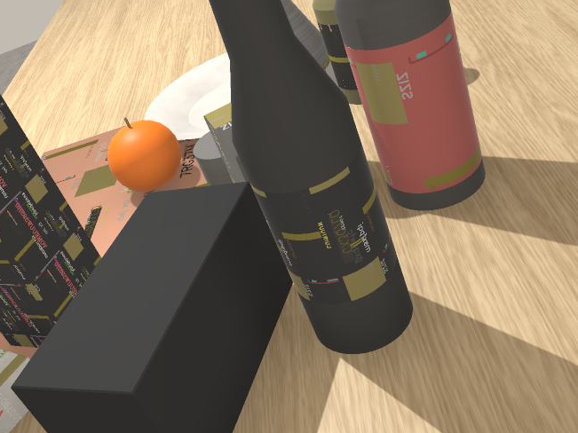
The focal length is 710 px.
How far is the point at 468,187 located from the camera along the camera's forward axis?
0.477 meters

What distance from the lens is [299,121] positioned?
320mm

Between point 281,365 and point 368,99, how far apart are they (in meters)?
0.174

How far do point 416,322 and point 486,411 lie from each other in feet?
0.238

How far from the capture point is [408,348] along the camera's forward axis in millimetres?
391

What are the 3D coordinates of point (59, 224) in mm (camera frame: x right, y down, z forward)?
(-156, 6, 472)

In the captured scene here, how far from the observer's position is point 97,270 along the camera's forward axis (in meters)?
0.396

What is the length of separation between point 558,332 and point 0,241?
324 millimetres

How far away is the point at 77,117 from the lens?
0.855 metres

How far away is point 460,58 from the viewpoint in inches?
17.43

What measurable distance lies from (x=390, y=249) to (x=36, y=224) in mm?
232

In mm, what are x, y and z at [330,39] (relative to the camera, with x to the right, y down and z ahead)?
(36, -152, 608)

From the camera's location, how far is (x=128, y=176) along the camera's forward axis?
0.604m

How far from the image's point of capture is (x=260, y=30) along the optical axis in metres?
0.306

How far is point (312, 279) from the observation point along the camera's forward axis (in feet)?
1.220

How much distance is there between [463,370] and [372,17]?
0.201 metres

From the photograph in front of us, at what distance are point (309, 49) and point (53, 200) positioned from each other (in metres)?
0.200

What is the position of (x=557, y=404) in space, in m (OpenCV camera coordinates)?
(0.125, 0.087, 0.336)
